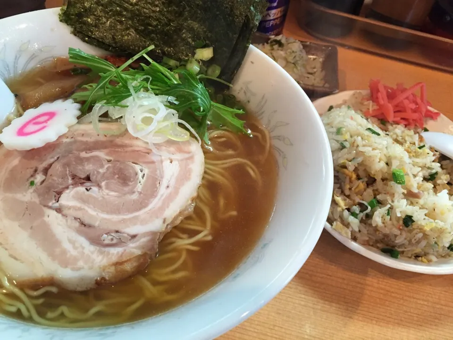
Quick one: depth of the small side dish @ (295, 60), in inches?
~17.3 inches.

Work out whether the point at (353, 233) or the black rectangular dish @ (325, 63) is the more distant one.
The black rectangular dish @ (325, 63).

Tell me how far it is between the black rectangular dish @ (325, 63) and the sliced white scallion @ (144, 119). Give it in inches.
~8.1 inches.

What's the depth to the sliced white scallion, in inches?
~12.1 inches.

What is the depth value of the point at (16, 218), in inches?
~11.5 inches.

